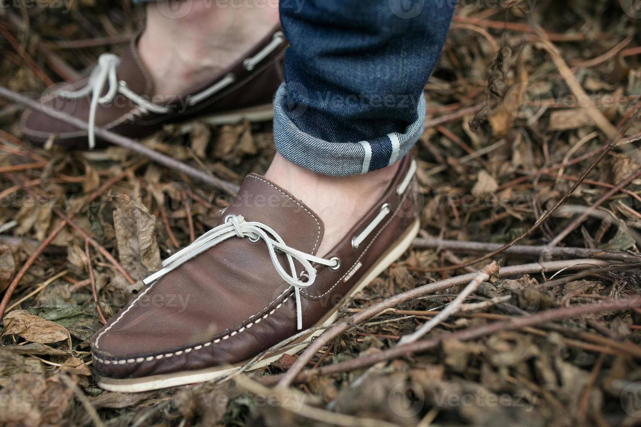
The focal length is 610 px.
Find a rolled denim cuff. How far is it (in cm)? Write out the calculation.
Location: (339, 151)
Edges: (274, 138), (408, 150)
Size in the image = √((408 - 274)² + (150 - 138)²) = 135 px
Actual size ≈ 10.2 cm
Depth = focal length · actual size / size in the image = 610 · 10.2 / 135 = 46.1 cm
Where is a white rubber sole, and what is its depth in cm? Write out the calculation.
Location: (225, 370)
Edges: (110, 390), (417, 232)
Size in the image = √((417 - 110)² + (390 - 232)²) = 345 px
Actual size ≈ 24.8 cm
Depth = focal length · actual size / size in the image = 610 · 24.8 / 345 = 43.8 cm
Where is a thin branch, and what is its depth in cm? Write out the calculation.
Location: (417, 294)
Edges: (278, 384), (606, 261)
Size in the image = √((606 - 278)² + (384 - 261)²) = 350 px
Actual size ≈ 25.1 cm
Depth = focal length · actual size / size in the image = 610 · 25.1 / 350 = 43.7 cm
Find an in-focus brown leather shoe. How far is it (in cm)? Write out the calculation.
Location: (248, 286)
Edges: (97, 371), (414, 197)
Size in the image = √((414 - 97)² + (371 - 197)²) = 362 px
Actual size ≈ 27.3 cm
Depth = focal length · actual size / size in the image = 610 · 27.3 / 362 = 46.0 cm
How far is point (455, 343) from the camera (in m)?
0.372
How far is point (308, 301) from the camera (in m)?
0.473
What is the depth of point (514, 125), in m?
0.622
